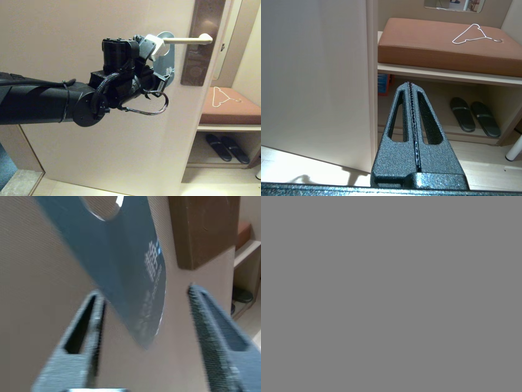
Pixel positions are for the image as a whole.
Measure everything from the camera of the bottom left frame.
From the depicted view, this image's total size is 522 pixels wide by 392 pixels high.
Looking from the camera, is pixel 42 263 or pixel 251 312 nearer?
pixel 42 263

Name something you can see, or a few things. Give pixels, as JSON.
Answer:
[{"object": "sign", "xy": [116, 257]}]

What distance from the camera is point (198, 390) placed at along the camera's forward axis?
477 mm

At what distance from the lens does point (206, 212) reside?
0.194 metres

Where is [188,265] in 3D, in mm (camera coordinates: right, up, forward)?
(63, 31, 220)

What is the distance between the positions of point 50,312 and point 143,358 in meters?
0.166

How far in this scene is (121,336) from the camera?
0.842 ft

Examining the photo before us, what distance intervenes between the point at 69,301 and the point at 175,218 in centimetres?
12.9

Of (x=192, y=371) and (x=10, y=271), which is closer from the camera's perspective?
(x=10, y=271)

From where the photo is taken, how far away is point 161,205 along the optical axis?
0.186 meters

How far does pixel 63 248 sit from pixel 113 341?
0.429ft

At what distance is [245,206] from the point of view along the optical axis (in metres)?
0.886

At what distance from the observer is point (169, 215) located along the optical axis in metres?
0.193

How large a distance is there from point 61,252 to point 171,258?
0.115 meters

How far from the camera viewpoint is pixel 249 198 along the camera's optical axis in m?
0.855

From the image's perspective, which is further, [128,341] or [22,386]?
[128,341]

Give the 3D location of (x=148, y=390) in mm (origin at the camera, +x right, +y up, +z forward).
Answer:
(32, -171, 353)

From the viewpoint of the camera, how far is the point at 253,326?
3.613 ft
